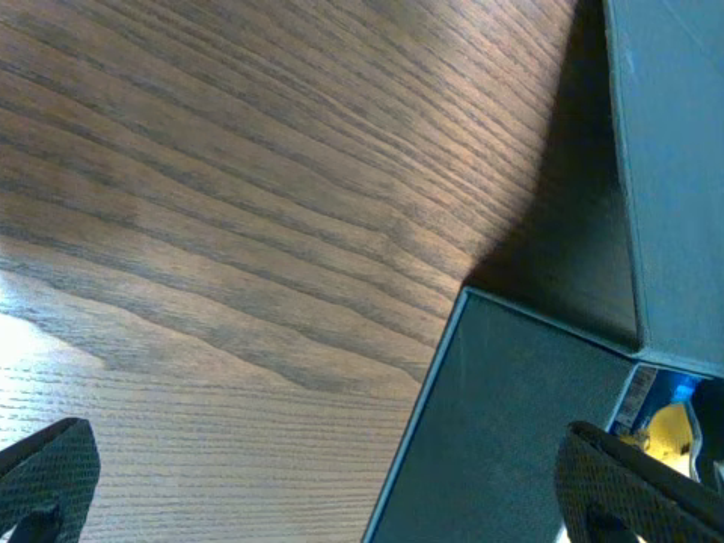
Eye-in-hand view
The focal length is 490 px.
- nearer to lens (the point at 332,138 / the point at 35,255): The point at 35,255.
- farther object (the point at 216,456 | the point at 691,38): The point at 691,38.
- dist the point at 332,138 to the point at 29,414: 13.4 cm.
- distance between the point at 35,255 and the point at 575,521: 14.6 cm.
